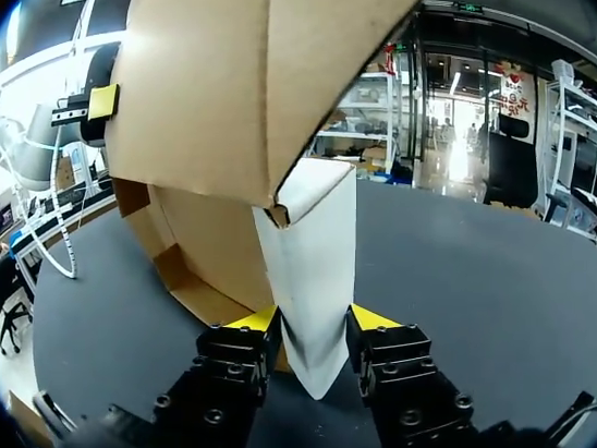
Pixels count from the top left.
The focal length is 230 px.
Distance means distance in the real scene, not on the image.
Q: What is the Euclidean distance between the point at (x=362, y=293) and the point at (x=291, y=217)?
A: 17 cm
Q: Determine whether the point at (x=339, y=335) or the point at (x=308, y=304) is closer to the camera.
A: the point at (x=308, y=304)
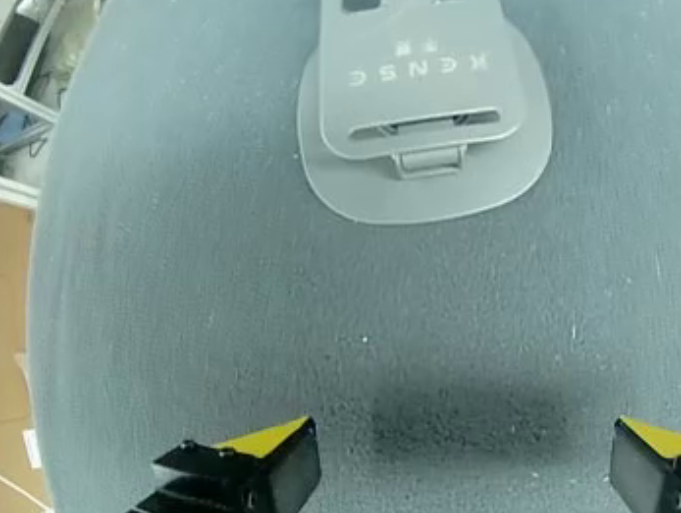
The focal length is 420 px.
Q: What is the Euclidean distance between the point at (x=193, y=168) and the point at (x=159, y=77)?
A: 6 cm
Q: Determine whether the point at (x=159, y=77) or the point at (x=360, y=183) is closer to the camera.
A: the point at (x=360, y=183)
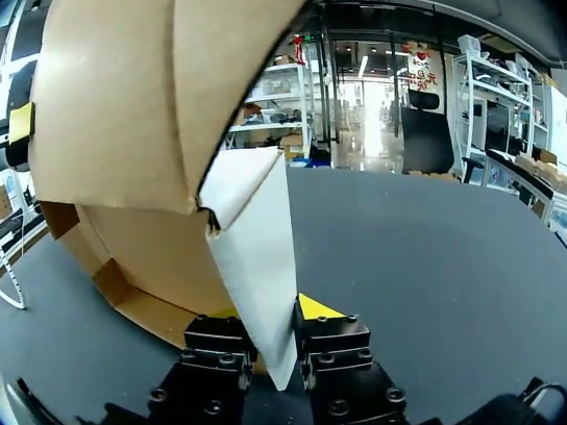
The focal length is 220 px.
Q: What is the Euclidean distance between the point at (x=413, y=124) and the point at (x=448, y=317)?
A: 170 cm
Q: Determine whether the point at (x=449, y=154) or the point at (x=448, y=317) is closer to the camera.
A: the point at (x=448, y=317)
